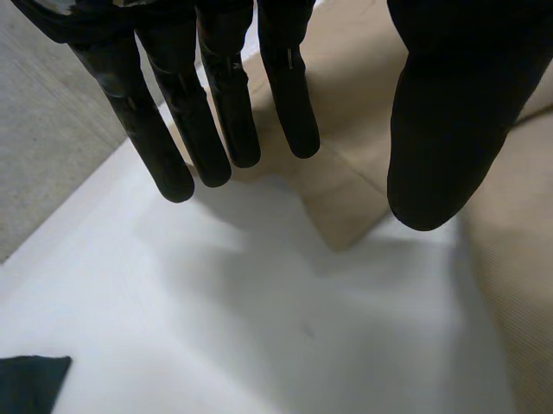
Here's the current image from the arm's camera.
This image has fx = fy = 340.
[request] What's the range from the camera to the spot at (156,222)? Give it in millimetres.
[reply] approximately 268 millimetres
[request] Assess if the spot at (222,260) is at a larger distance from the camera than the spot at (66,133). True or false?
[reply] false
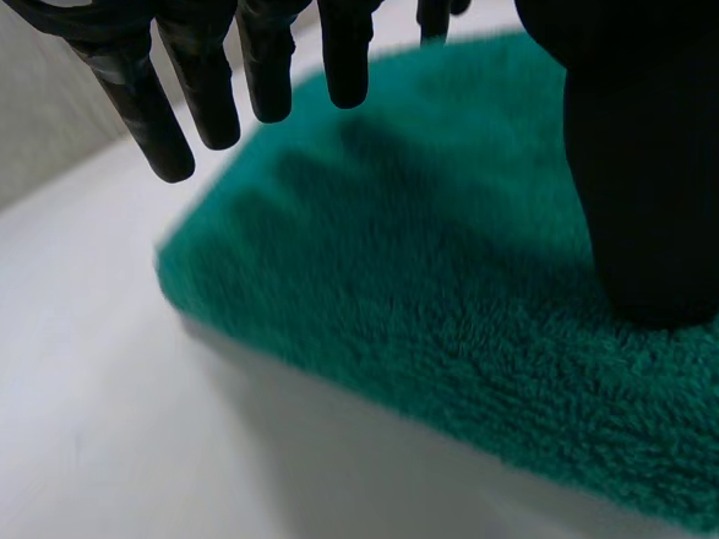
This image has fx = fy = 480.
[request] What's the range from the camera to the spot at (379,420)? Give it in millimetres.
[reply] approximately 151 millimetres
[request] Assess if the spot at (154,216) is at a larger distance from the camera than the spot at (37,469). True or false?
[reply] true
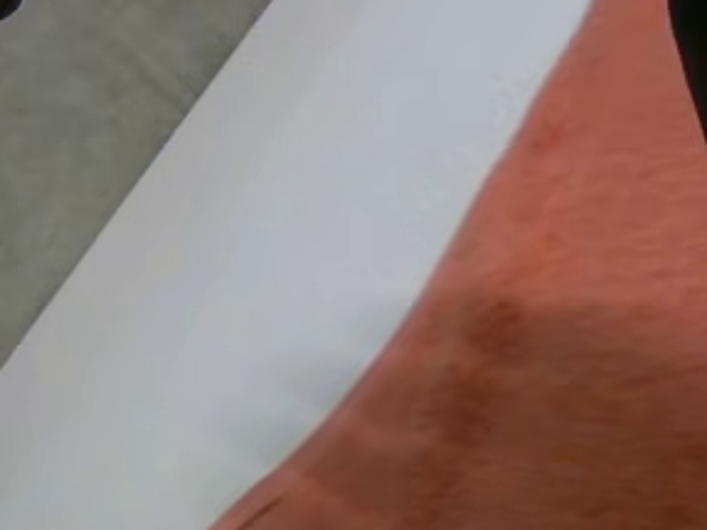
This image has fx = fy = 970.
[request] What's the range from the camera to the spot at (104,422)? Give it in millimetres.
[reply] approximately 414 millimetres
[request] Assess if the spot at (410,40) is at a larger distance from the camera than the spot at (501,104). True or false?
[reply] true
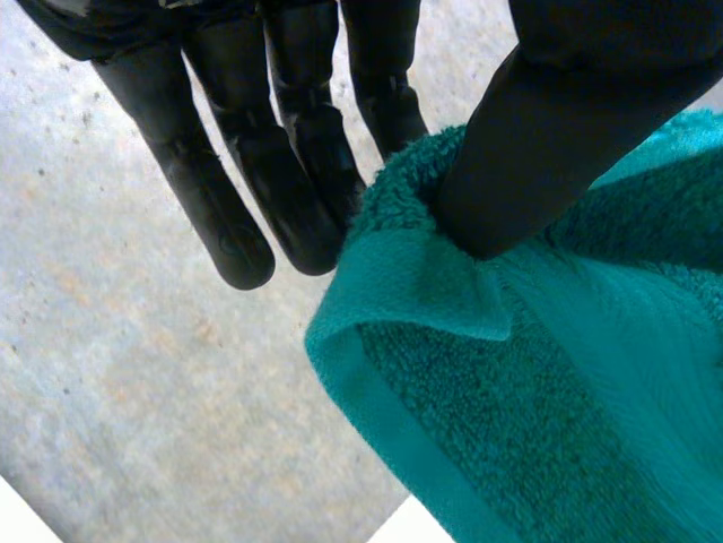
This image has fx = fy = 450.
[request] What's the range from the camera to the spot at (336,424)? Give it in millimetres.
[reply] approximately 693 millimetres
